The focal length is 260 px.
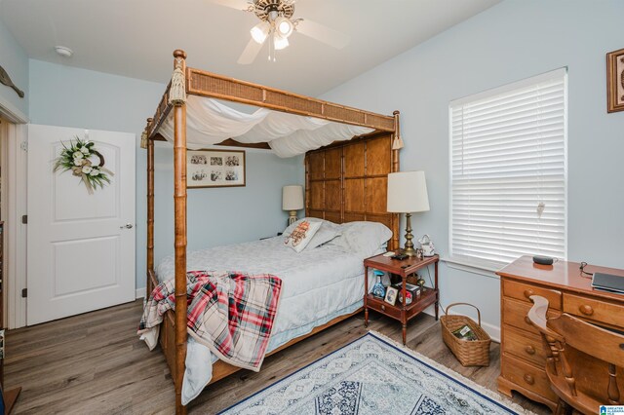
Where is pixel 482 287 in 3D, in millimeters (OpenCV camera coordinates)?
(1532, 724, 2379)

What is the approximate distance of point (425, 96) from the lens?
8.95 feet

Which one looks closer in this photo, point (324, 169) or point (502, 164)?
point (502, 164)

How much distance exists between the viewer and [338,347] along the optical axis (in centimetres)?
226

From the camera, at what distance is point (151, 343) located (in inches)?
82.7

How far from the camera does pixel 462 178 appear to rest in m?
2.50

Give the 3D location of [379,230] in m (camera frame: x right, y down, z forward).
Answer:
(0.75, 0.25, 2.94)

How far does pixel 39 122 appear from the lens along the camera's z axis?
290 centimetres

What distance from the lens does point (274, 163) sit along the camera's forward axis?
14.6 feet

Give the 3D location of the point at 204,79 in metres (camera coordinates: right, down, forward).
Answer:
(-0.66, -0.78, 1.61)

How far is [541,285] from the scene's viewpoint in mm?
1523

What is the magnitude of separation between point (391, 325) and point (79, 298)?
346cm

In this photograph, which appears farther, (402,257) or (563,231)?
(402,257)

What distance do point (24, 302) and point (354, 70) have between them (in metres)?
4.47

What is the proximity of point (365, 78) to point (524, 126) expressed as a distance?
189 cm

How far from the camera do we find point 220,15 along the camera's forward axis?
87.0 inches

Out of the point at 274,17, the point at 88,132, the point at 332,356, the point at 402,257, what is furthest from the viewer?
the point at 88,132

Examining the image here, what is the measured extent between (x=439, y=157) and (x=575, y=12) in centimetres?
130

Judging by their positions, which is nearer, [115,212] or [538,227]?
[538,227]

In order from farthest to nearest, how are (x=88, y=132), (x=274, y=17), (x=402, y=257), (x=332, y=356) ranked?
(x=88, y=132) → (x=402, y=257) → (x=332, y=356) → (x=274, y=17)

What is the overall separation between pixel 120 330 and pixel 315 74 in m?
3.61

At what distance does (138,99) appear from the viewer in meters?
3.42

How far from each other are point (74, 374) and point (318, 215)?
9.91 feet
